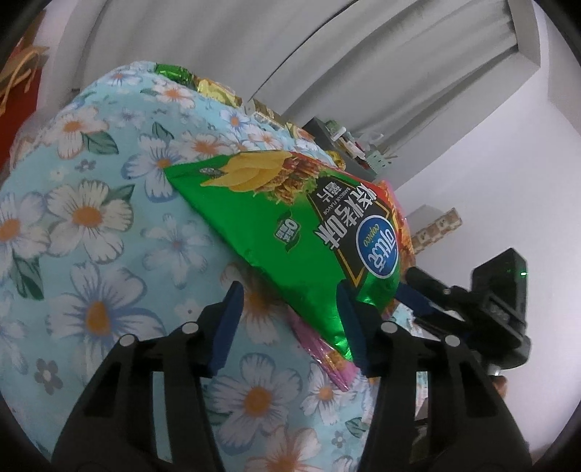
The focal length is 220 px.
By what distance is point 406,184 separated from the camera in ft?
4.771

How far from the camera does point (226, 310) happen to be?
91 millimetres

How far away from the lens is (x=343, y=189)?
19.6 cm

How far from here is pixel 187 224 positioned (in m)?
0.150

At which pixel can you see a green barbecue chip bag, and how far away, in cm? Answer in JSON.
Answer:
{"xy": [291, 225], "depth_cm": 16.5}

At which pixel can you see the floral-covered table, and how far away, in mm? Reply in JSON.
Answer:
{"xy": [109, 225], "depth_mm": 104}

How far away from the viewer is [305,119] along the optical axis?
113.2cm

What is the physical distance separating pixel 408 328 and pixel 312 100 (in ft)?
3.723

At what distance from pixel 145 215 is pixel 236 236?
0.067m

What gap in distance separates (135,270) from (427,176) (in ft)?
5.807

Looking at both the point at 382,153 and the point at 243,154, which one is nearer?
the point at 243,154

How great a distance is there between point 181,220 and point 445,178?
194.3cm

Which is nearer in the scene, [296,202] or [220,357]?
[220,357]

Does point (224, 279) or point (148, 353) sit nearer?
point (148, 353)

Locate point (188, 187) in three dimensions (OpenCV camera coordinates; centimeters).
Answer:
(-8.0, -3.4, 15.8)

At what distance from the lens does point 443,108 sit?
4.009 feet

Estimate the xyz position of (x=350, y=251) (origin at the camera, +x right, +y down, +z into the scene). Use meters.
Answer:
(0.046, 0.015, 0.174)

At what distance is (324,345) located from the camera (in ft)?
0.528

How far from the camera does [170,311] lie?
108 millimetres
